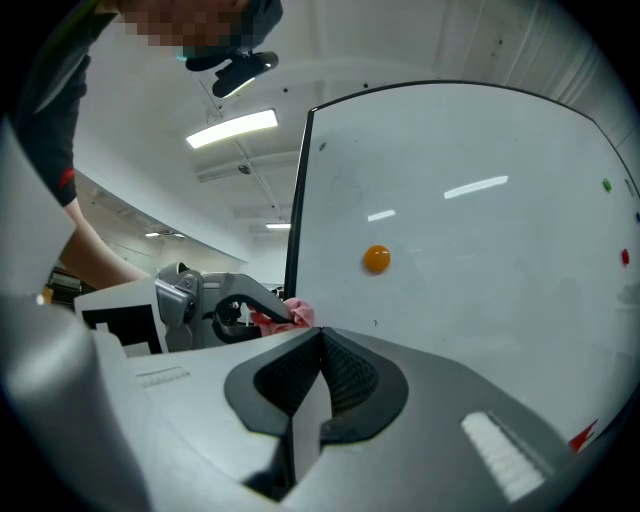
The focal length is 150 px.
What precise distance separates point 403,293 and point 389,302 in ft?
0.06

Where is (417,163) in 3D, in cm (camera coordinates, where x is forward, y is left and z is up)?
(18.4, -14.0, 13.5)

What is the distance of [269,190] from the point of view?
10.289 ft

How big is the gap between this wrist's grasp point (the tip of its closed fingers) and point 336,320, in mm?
84

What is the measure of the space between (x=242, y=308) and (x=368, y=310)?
18.075 ft

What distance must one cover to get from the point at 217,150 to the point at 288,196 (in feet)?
6.02

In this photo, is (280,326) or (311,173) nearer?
(280,326)

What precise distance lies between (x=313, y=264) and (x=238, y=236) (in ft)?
16.17

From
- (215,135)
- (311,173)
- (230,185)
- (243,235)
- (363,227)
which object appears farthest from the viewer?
(243,235)

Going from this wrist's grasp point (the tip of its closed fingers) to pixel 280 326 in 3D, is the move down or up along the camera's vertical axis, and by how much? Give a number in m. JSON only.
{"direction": "down", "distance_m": 0.029}

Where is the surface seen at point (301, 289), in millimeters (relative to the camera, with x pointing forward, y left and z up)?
(211, 31, -50)

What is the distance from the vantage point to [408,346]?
140mm

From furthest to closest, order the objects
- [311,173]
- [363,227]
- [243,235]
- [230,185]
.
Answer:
[243,235] → [230,185] → [311,173] → [363,227]

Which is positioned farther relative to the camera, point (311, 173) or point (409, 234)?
point (311, 173)

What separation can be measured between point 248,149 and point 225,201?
1944mm

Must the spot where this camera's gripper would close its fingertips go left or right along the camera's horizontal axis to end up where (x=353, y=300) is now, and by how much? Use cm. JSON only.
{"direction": "right", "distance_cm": 4.4}

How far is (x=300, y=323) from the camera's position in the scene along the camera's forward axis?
16.6 cm

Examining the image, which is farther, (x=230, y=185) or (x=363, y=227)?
(x=230, y=185)

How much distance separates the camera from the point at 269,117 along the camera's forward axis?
115.9 centimetres

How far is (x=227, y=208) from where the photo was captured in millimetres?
3711

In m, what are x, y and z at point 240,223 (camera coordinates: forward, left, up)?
(4.377, 2.605, 0.977)

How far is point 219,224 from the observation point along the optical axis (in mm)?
3491

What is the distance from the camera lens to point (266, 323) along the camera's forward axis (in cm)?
16.8

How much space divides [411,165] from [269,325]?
29.2cm

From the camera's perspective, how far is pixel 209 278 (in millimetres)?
121

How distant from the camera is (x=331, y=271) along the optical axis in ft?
0.66

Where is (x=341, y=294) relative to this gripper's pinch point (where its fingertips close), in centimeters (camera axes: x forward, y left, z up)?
(8.0, -3.0, 0.2)
